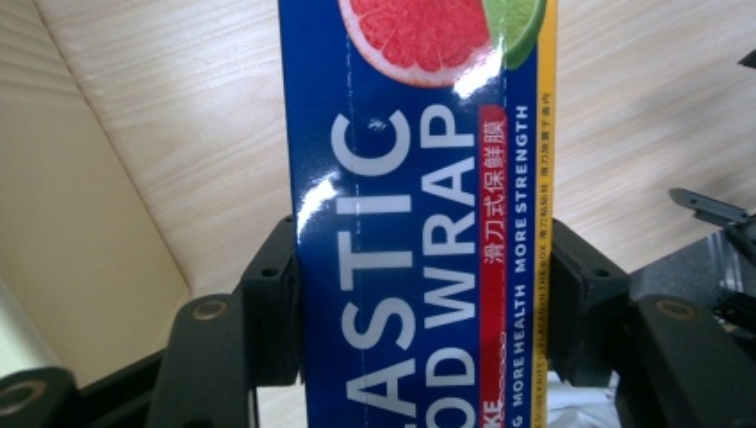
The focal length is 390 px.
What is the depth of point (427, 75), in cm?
7.5
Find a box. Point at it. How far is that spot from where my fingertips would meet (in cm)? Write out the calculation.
Where the fingertips would meet: pixel (411, 239), depth ≈ 11.4 cm
Box: pixel (418, 77), depth ≈ 7.5 cm
Ahead = object depth − fingertip depth = 7.5 − 11.4 = -3.9 cm
Right of the fingertips ≈ -0.2 cm
Down from the fingertips ≈ -3.4 cm
Straight-line distance = √(ahead² + right² + down²) = √((-3.9)² + (-0.2)² + (-3.4)²) = 5.2 cm
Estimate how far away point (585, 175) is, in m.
0.314
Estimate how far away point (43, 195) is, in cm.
15.3
